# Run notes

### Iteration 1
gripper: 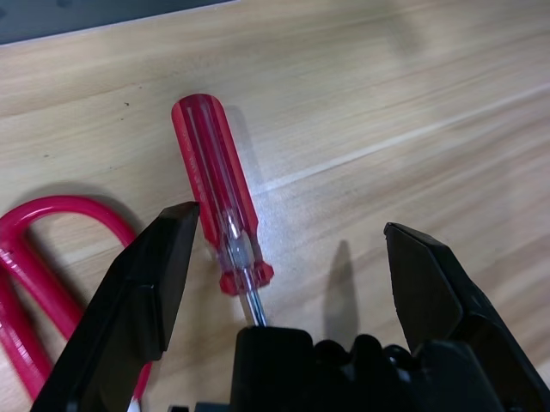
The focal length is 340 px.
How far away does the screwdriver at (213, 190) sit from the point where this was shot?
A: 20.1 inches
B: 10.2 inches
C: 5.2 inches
C

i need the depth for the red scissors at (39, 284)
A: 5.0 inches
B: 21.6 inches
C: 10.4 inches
A

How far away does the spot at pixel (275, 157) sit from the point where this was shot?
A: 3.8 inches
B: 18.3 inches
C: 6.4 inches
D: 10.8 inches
C

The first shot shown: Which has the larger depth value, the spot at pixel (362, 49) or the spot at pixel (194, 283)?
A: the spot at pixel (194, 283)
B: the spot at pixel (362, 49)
B

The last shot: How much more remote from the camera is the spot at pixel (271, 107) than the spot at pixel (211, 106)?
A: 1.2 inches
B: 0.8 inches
A


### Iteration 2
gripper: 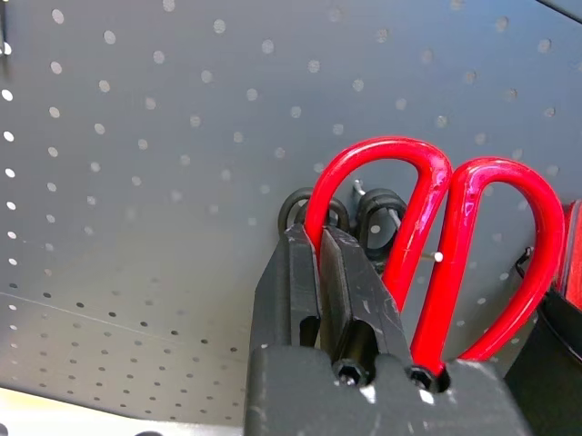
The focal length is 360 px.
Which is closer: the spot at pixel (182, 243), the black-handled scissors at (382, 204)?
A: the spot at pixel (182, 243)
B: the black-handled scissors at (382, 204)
B

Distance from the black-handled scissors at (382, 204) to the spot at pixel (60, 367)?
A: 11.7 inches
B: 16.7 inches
A

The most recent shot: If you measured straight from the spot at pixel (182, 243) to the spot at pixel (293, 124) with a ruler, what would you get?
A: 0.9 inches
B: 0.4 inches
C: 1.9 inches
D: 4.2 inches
D

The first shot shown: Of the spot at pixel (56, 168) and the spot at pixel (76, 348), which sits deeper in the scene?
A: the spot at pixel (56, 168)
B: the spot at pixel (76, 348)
A

